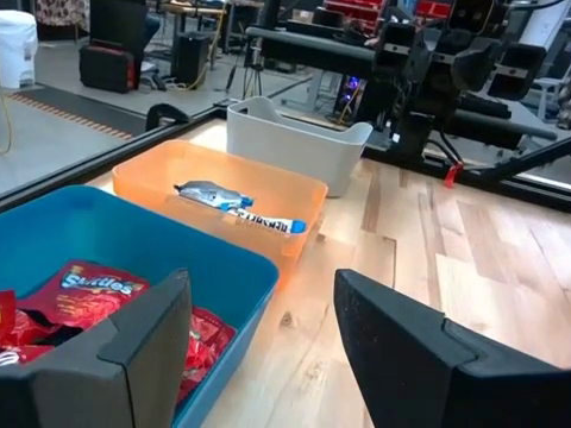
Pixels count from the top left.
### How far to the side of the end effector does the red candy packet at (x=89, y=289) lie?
0.113 m to the left

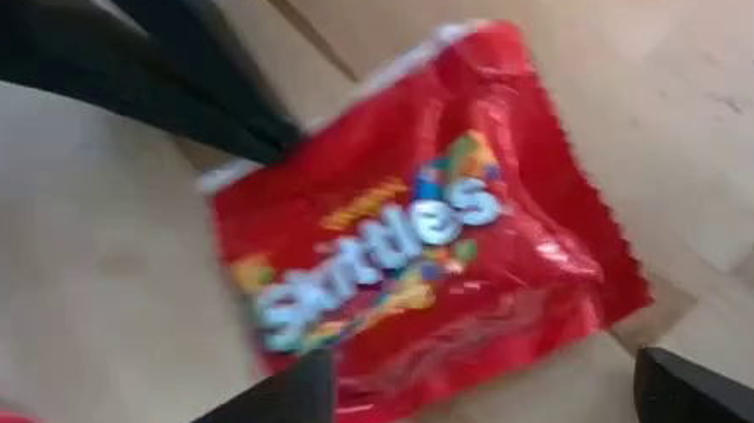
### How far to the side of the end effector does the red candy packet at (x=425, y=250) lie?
0.015 m to the left

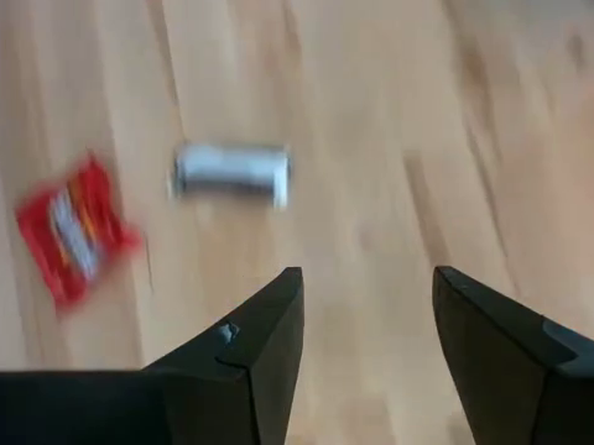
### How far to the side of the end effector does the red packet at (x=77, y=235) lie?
0.164 m to the left

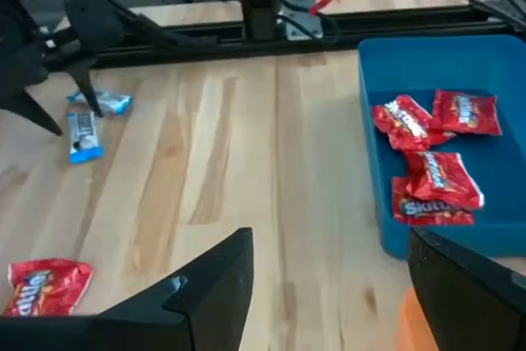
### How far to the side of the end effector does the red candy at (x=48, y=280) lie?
0.222 m to the left

